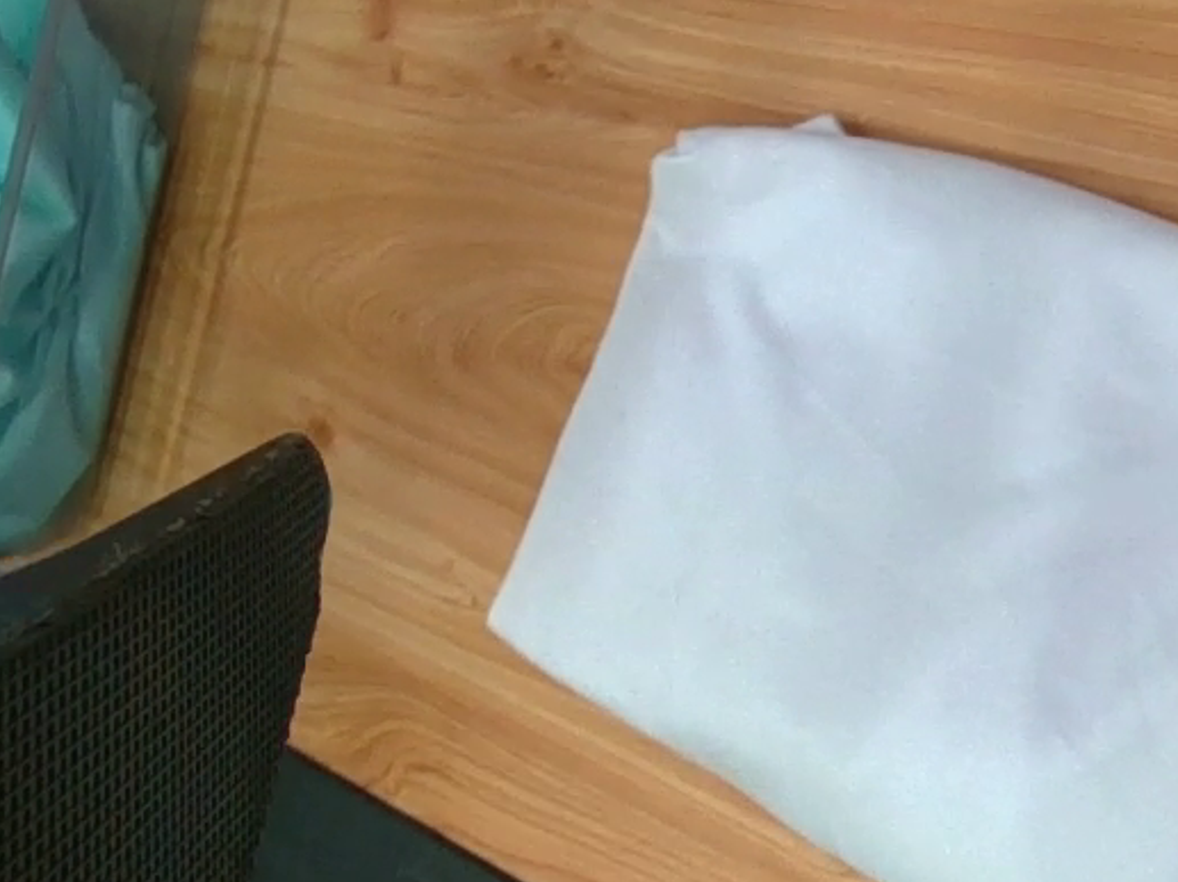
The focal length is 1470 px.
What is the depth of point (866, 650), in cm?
39.9
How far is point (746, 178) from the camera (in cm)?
45.0
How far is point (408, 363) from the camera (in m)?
0.547
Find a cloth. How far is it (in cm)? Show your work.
Location: (862, 575)
Endpoints: (827, 850), (1098, 200)
Size in pixels = sqrt((1098 - 827)^2 + (850 - 200)^2) = 704 px
Real size ≈ 19.1 cm
Depth = focal length * real size / size in pixels = 1470 * 19.1 / 704 = 39.9 cm
